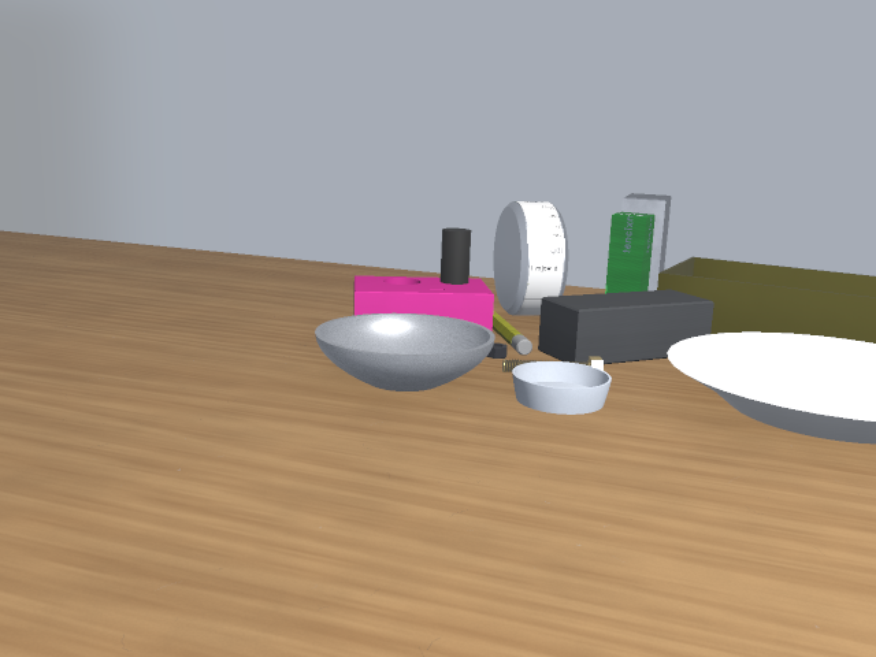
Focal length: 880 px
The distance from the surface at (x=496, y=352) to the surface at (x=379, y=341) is 7.3cm.
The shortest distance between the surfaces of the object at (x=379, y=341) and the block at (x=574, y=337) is 5.8cm.
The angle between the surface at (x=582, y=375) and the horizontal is 79 degrees.
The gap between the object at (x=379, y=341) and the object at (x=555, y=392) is 1.6cm.
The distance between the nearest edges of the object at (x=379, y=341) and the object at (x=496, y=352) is 3.1cm.
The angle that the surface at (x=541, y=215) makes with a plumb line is 57 degrees.
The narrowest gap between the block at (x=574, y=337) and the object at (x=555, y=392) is 4.1cm.
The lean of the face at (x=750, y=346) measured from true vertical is 61 degrees.
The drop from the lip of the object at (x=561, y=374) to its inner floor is 1.1cm.
